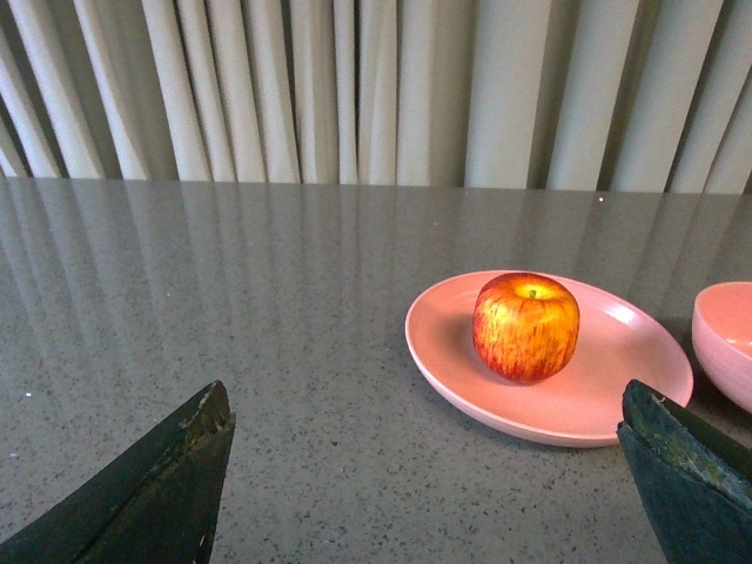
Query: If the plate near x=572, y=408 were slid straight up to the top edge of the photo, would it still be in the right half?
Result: yes
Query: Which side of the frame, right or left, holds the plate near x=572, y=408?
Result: right
